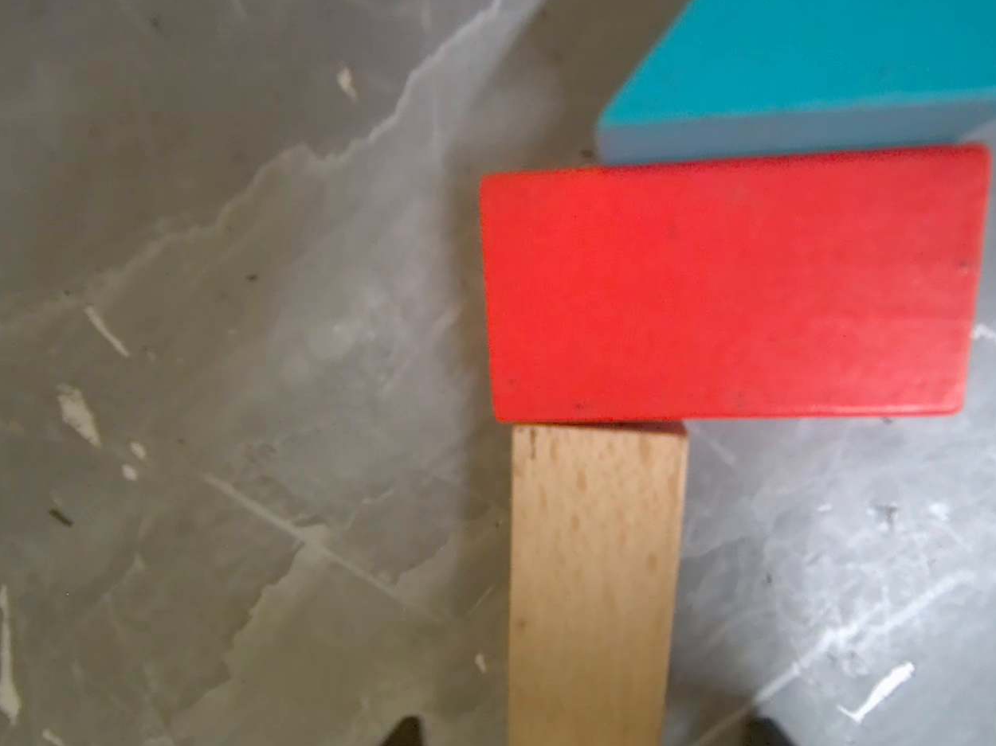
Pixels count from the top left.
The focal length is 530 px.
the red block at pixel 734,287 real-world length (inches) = 2.3
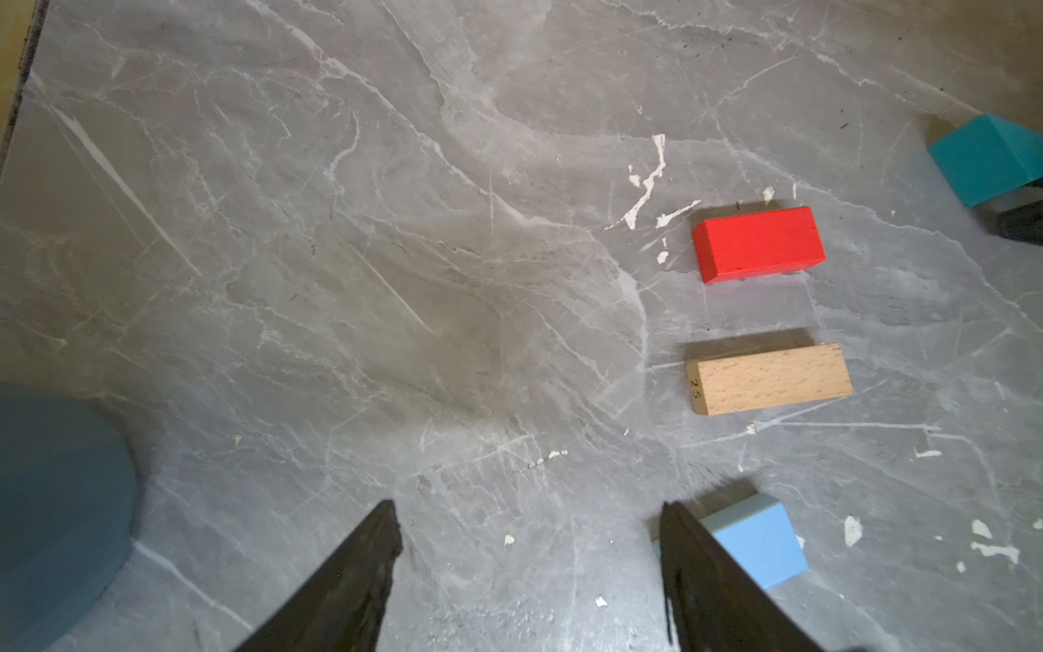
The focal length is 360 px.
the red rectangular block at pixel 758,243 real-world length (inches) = 2.5
